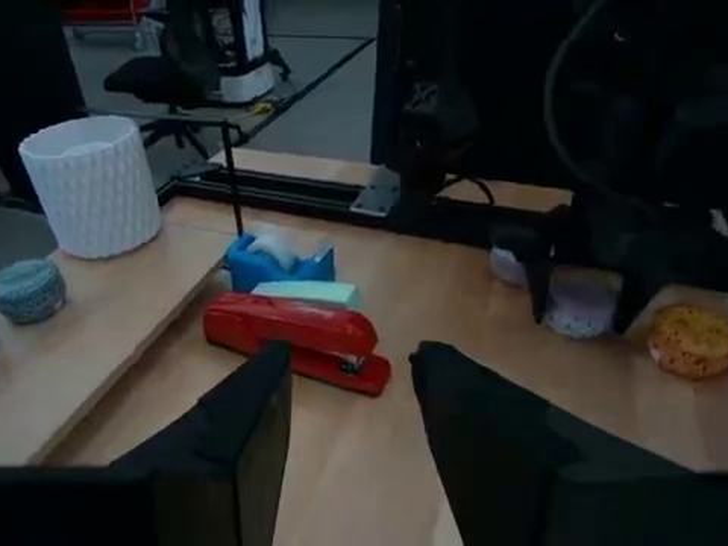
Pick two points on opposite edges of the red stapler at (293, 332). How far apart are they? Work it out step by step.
Real span ~ 17.7 cm
Opposite edges: (208, 306), (389, 362)
Apparent span = sqrt((389 - 208)**2 + (362 - 306)**2) = 189 px
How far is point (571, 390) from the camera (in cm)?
42.1
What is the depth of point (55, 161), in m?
0.47
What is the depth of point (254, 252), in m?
0.52
